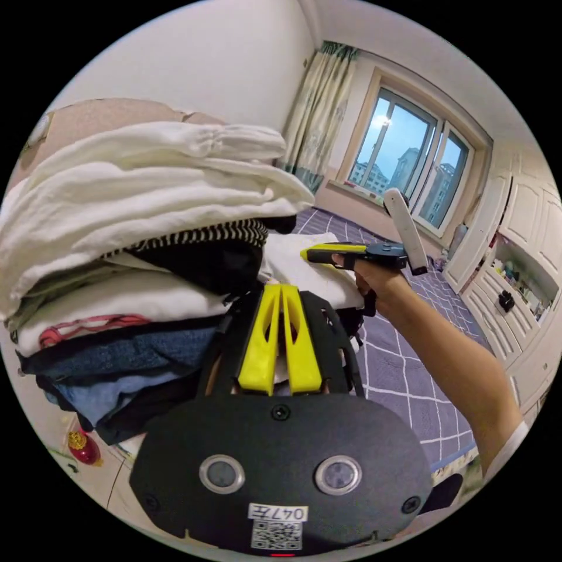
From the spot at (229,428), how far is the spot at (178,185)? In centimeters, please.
18.0 cm.
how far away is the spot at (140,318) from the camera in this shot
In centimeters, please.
13.4 cm.
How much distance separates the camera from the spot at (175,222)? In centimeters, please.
11.8 cm.
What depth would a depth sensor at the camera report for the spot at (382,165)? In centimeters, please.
181.2 cm.
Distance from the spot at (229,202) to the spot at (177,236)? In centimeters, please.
5.9 cm.
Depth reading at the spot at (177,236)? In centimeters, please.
13.3 cm.
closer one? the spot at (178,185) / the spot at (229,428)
The spot at (229,428).
